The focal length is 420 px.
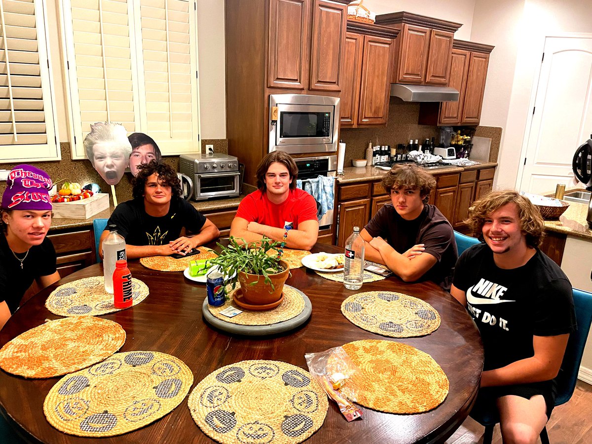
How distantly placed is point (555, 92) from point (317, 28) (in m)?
3.39

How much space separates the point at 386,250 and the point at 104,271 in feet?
3.92

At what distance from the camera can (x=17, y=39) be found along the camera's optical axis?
275cm

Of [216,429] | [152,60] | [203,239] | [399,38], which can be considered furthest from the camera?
[399,38]

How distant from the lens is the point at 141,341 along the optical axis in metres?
1.29

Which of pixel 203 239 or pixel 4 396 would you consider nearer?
pixel 4 396

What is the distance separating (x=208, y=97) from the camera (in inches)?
145

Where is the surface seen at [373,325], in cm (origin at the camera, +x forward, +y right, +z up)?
(143, 26, -35)

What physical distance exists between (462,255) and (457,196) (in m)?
3.64

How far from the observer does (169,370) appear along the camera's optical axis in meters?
1.14

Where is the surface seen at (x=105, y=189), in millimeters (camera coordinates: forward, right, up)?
(3271, -1494, 258)

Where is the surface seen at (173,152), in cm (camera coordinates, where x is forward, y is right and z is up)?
(354, -104, 59)

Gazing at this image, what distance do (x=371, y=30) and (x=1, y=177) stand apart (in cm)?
344

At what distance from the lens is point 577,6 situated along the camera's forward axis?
4.85 meters

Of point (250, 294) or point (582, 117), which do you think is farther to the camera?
point (582, 117)

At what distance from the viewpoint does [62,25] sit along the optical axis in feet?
9.40

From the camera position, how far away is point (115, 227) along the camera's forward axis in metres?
1.51

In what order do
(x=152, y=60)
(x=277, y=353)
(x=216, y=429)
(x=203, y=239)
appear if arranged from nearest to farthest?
(x=216, y=429)
(x=277, y=353)
(x=203, y=239)
(x=152, y=60)

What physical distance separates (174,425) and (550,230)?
8.25 ft

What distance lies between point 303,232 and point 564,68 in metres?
4.60

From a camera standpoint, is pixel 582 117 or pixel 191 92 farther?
pixel 582 117

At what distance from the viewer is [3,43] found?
2695mm

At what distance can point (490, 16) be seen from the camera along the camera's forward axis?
5.41m
